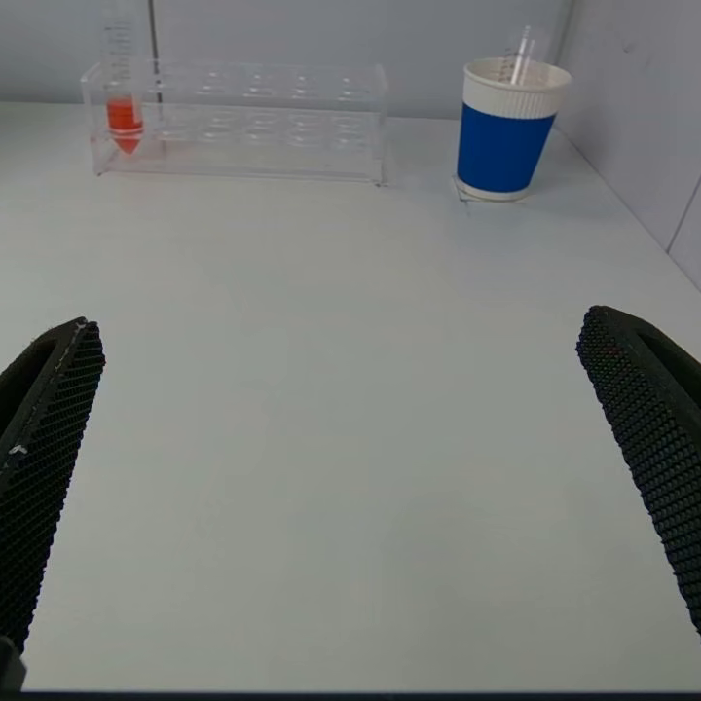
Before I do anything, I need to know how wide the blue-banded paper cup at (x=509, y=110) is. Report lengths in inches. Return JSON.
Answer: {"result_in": 2.5}
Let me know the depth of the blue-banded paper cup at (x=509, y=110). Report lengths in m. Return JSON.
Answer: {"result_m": 0.452}
